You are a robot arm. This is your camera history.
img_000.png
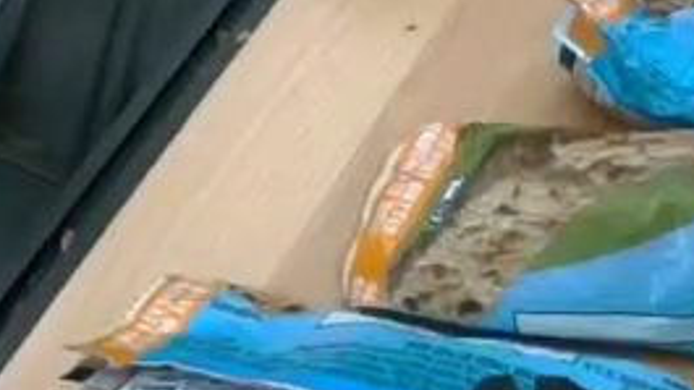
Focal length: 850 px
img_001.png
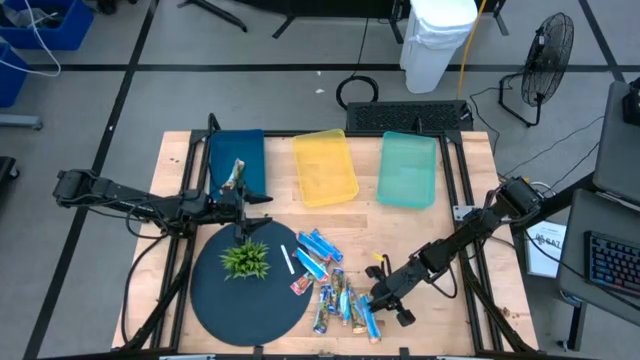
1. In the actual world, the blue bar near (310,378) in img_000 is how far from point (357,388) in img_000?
Roughly 9 mm
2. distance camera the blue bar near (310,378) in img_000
Roughly 132 mm
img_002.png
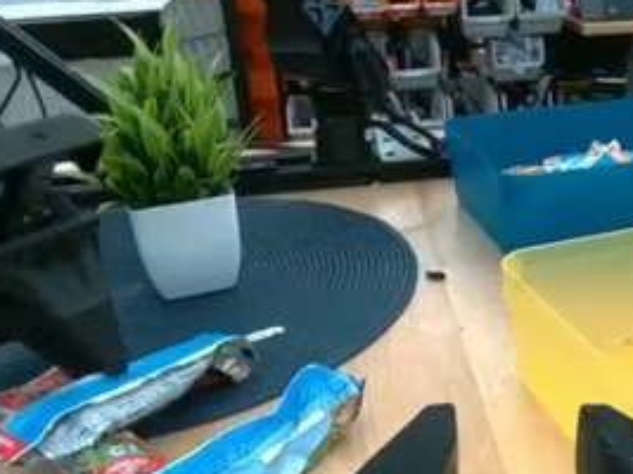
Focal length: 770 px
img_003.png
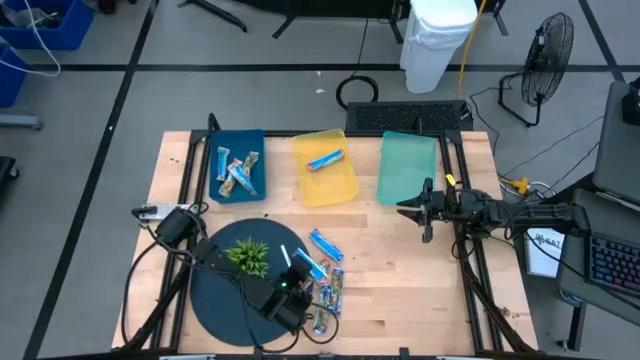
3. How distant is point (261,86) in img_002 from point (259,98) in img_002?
Roughly 43 mm
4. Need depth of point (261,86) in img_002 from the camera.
Roughly 2549 mm
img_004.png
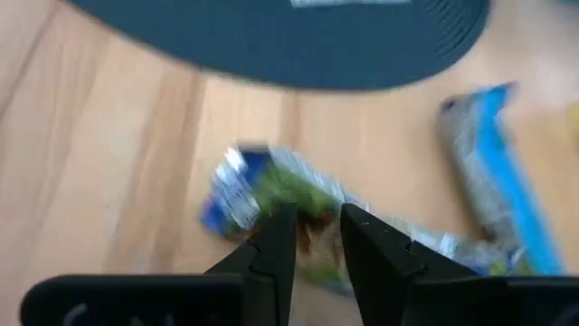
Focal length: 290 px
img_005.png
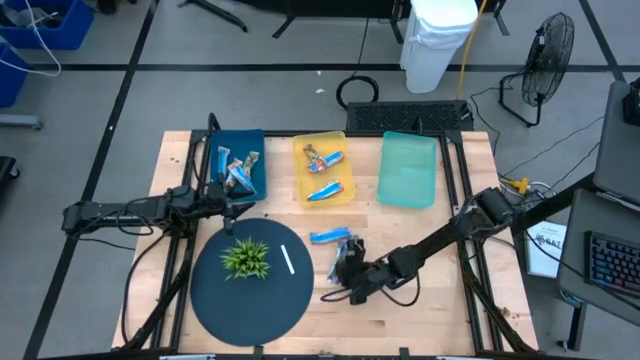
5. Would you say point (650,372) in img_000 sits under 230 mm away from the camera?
Yes
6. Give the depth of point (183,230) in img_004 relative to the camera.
Roughly 107 mm
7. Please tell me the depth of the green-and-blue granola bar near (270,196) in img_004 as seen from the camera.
Roughly 108 mm
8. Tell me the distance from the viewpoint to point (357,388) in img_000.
Roughly 127 mm
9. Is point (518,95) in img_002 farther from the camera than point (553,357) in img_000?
Yes
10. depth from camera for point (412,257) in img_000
Roughly 142 mm
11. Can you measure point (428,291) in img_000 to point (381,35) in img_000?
Roughly 73 mm
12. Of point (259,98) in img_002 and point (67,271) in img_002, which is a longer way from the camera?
Point (259,98) in img_002
